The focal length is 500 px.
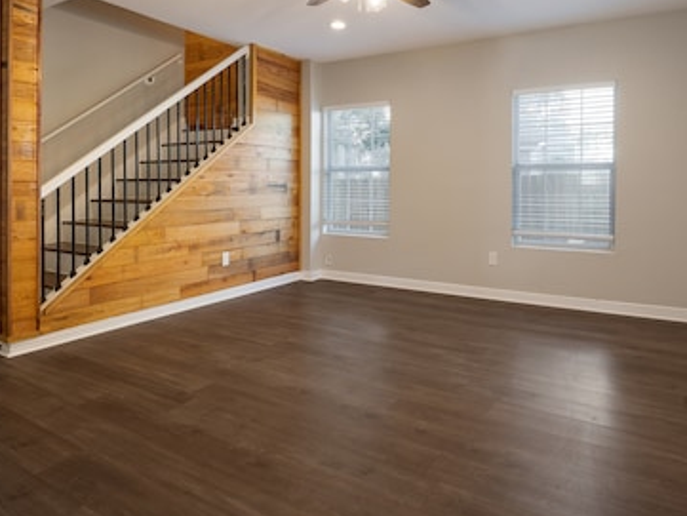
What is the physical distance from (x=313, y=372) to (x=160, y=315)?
192 centimetres

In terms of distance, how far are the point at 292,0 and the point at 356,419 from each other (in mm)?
3243

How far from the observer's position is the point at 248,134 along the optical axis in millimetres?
5278

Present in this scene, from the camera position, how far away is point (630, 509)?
1883mm

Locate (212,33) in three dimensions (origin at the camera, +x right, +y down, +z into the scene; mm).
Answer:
(-1328, -2290, 4837)

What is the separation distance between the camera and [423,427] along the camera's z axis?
8.19 feet

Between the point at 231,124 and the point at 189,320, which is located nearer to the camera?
the point at 189,320

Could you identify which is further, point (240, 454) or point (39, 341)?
point (39, 341)

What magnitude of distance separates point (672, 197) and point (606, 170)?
0.57m

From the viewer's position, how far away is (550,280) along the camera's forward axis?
4827mm

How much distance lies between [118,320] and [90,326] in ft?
0.79

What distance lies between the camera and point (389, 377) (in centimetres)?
311

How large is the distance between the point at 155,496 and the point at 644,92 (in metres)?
4.65

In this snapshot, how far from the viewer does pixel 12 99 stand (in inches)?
130

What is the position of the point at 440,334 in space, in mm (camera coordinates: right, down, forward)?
(762, 568, 3972)

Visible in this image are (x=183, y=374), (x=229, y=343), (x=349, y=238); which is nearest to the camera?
(x=183, y=374)

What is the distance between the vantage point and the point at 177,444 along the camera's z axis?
7.73ft

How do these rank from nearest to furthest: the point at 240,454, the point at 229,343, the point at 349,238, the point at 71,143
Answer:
the point at 240,454, the point at 229,343, the point at 71,143, the point at 349,238

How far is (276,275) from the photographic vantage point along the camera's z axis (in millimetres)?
5917

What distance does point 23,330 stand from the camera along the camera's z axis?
11.6 ft

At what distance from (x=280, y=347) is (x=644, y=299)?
3.22 meters

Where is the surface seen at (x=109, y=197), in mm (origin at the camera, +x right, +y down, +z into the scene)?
(-2438, -663, 5202)

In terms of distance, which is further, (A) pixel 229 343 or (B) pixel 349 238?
(B) pixel 349 238
